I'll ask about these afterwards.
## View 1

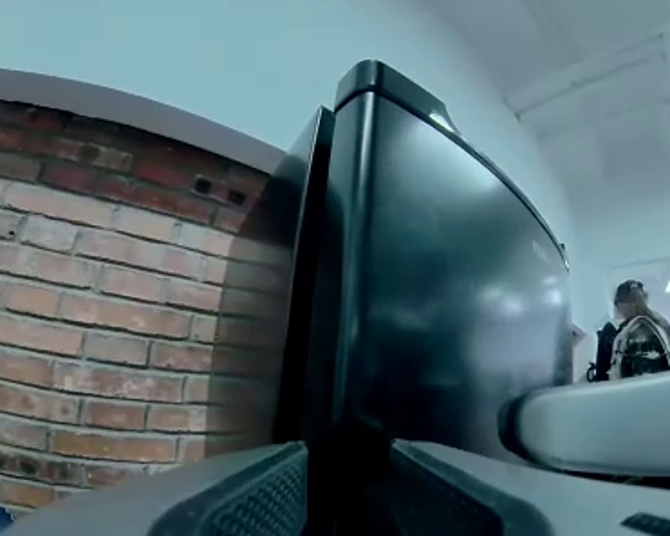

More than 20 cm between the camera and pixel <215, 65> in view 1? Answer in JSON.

{"value": true}

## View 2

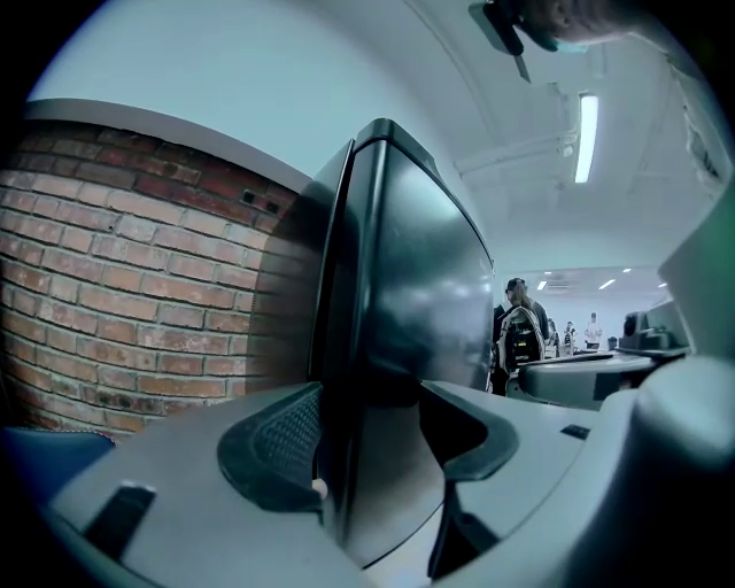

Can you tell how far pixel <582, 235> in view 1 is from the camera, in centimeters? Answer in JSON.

{"value_cm": 239.2}

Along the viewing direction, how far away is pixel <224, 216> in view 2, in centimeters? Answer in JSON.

{"value_cm": 36.2}

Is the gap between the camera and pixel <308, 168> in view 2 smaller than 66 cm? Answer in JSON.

{"value": true}

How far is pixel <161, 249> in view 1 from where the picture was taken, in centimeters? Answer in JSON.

{"value_cm": 48.6}

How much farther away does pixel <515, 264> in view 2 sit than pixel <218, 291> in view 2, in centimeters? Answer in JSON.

{"value_cm": 203.9}

